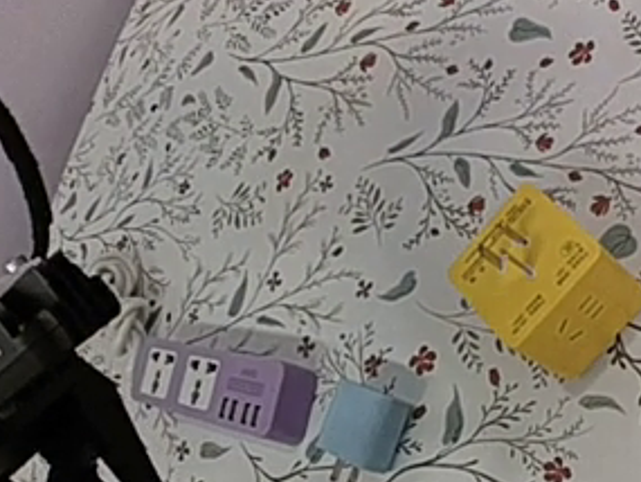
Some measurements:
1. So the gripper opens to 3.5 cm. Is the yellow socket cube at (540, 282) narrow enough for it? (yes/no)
no
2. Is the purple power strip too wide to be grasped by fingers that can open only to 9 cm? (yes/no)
no
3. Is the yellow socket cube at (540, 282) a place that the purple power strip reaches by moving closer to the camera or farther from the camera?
closer
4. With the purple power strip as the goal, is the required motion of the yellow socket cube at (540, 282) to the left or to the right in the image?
left
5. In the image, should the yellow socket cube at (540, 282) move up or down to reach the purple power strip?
down
